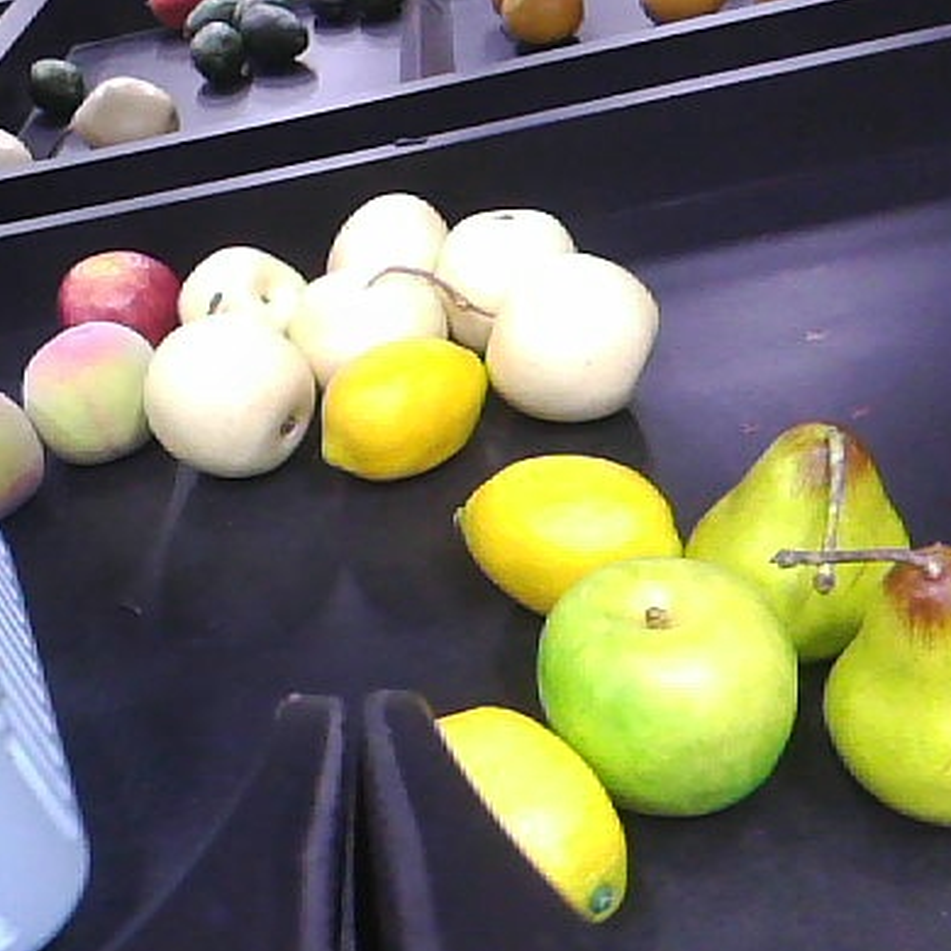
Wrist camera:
If the green apple near (666, 657) must end up exactly halfway across the photo, which way does it travel, left or right?
=> Left
Assuming the green apple near (666, 657) and the red apple near (130, 288) were identical in real size, which would cover more pixels, the red apple near (130, 288) or the green apple near (666, 657)?
=> The green apple
Measured horizontally, which is nearer the right border of the photo: the lemon or the red apple near (130, 288)?
=> The lemon
Seen from the camera, does reaching the red apple near (130, 288) from its right put the hand between the lemon and the red apple near (130, 288)?
=> Yes
Would the green apple near (666, 657) be cut away before the middle if you cropped the photo bit by bit from its right side?
=> Yes
Using a depth slice that isolates whichever of the lemon and the red apple near (130, 288) is nearer, would the slice contain the red apple near (130, 288)?
=> No
